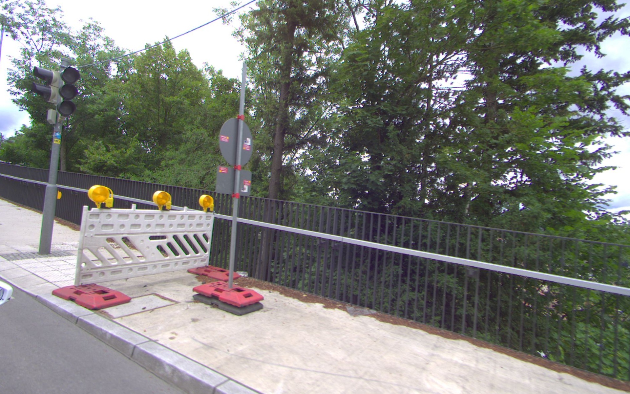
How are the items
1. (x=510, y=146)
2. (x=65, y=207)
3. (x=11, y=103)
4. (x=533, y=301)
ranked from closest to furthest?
(x=533, y=301)
(x=510, y=146)
(x=65, y=207)
(x=11, y=103)

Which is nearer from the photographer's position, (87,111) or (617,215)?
(617,215)

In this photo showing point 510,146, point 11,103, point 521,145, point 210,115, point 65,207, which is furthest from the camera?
point 11,103

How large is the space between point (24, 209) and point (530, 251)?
1409 cm

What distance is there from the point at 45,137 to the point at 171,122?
846cm

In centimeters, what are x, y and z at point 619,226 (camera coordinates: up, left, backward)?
(-48, -746, -796)

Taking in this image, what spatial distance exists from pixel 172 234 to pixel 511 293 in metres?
6.49

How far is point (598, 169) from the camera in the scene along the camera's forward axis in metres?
7.67

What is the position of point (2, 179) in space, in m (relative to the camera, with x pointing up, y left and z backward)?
(1.01, 12.44, -12.84)

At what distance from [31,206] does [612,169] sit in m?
16.6

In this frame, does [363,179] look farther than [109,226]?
Yes

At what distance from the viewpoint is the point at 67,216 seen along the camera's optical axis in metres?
9.38

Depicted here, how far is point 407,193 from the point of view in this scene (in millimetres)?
6407

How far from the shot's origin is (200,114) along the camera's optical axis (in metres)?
15.5

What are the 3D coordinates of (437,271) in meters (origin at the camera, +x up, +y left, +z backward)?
(-1.37, -2.64, -7.05)

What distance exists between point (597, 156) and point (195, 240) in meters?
10.9

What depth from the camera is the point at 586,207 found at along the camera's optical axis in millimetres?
7666

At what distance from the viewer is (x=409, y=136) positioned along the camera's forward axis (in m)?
6.63

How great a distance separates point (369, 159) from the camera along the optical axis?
276 inches

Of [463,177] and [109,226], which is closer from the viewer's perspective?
[109,226]

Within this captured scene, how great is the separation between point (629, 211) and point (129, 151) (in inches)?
716

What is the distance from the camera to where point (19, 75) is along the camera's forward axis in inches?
659

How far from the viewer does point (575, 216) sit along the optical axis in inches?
258
